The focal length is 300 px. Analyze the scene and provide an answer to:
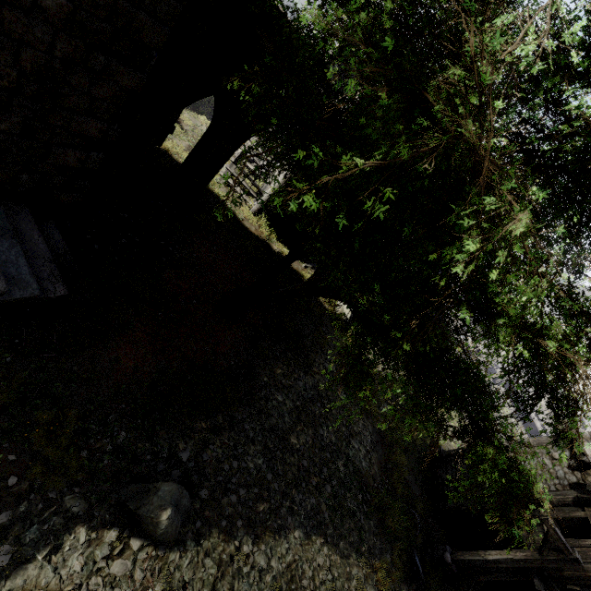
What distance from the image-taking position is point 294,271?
1503cm

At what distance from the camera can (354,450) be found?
10.7 metres

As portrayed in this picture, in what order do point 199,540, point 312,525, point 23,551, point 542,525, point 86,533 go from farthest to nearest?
point 542,525 → point 312,525 → point 199,540 → point 86,533 → point 23,551

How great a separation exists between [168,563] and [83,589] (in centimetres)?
129

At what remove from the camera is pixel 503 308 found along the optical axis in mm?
3811

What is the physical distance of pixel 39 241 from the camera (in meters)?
6.22

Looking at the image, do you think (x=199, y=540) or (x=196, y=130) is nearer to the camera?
(x=199, y=540)

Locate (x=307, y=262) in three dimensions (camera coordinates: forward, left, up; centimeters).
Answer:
(1675, -71, 186)

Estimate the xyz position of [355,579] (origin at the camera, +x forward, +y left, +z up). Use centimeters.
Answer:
(767, -155, -737)

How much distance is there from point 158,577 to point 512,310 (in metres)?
6.69

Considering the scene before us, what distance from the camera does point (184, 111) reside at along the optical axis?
53.4 feet

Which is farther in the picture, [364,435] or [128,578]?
[364,435]

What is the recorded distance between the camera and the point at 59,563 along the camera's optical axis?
430cm

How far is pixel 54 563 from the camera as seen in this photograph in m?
4.27

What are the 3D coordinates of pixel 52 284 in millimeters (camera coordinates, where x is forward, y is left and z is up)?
(6020, 4957, 216)

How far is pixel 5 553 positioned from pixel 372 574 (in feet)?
28.0

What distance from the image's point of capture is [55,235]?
6863 millimetres

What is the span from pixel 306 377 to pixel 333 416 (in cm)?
177

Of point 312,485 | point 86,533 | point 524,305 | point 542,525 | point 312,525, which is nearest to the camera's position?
point 524,305

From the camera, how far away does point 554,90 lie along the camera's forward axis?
3.85 metres

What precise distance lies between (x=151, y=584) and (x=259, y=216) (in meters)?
13.3

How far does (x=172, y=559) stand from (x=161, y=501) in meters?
1.29

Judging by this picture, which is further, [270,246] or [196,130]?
[196,130]
